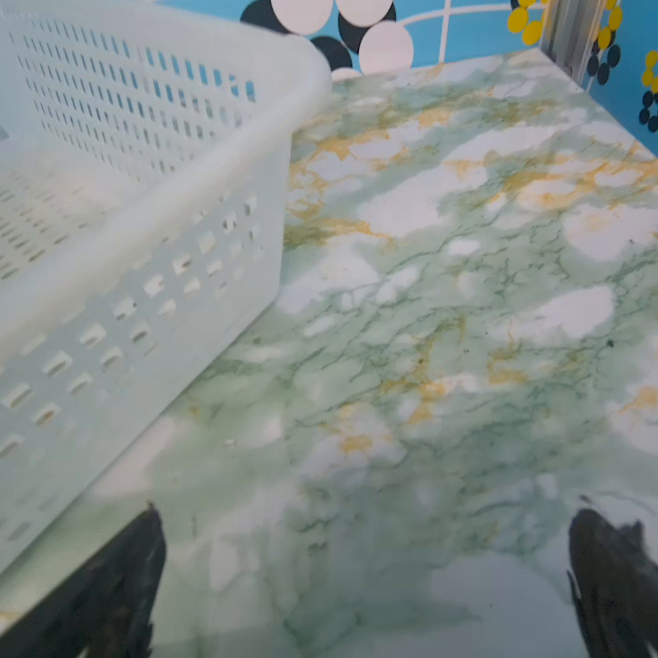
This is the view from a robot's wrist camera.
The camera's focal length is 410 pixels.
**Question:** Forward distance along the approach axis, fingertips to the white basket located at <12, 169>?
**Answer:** 26.2 cm

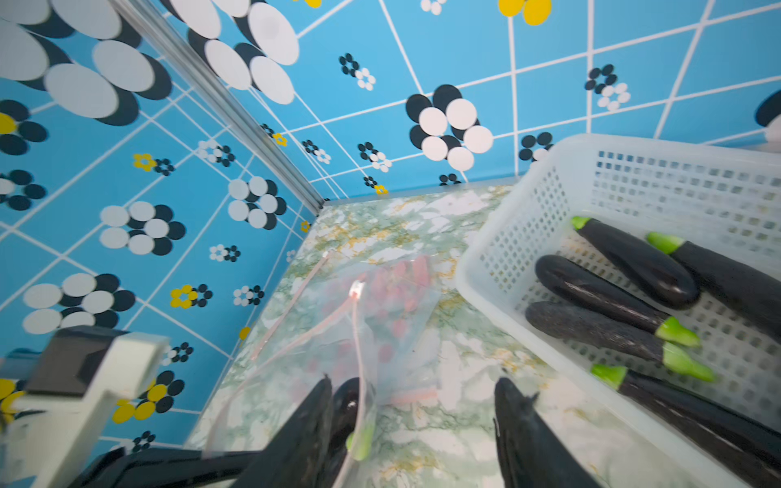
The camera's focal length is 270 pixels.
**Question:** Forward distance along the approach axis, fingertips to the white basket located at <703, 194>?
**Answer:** 23.7 cm

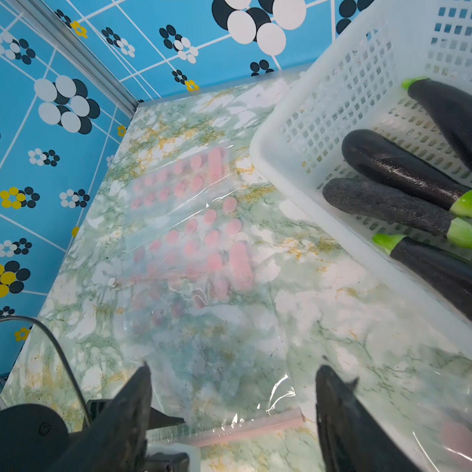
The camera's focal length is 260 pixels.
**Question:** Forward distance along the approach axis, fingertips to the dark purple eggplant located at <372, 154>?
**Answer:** 23.7 cm

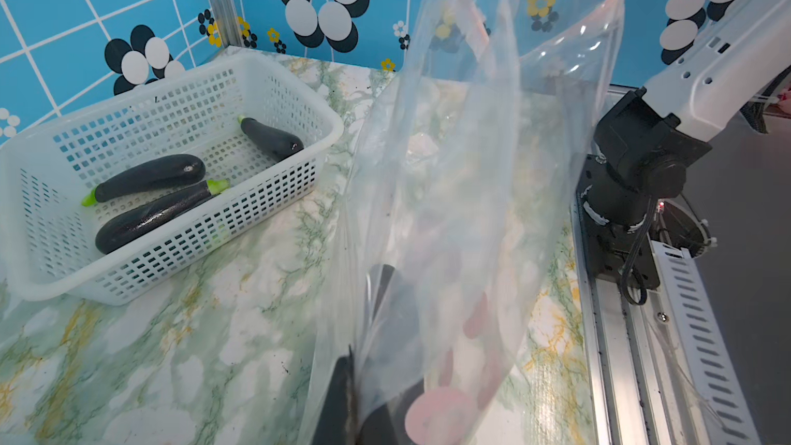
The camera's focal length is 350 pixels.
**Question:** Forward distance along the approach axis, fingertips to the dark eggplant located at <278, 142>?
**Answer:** 40.6 cm

